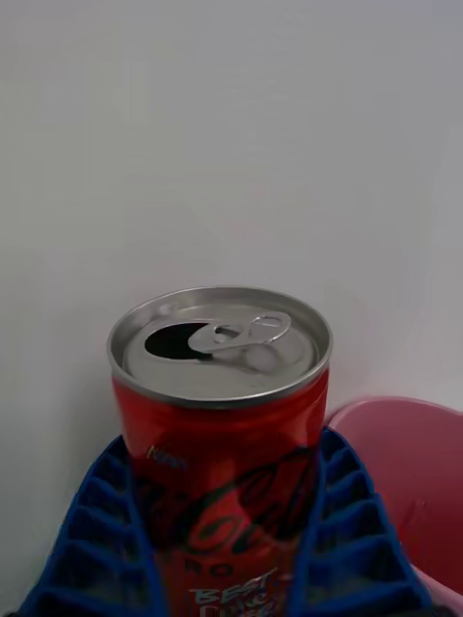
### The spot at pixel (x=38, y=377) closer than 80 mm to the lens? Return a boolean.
false

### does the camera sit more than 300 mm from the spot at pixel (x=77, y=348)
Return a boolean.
false

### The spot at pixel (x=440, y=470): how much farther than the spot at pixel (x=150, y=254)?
roughly 147 mm

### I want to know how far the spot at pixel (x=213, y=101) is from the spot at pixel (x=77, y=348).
roughly 113 mm

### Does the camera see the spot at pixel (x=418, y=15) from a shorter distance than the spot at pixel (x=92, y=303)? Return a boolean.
false

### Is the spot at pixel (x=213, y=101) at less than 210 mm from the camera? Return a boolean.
true

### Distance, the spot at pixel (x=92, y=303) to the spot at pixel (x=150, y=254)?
roughly 31 mm

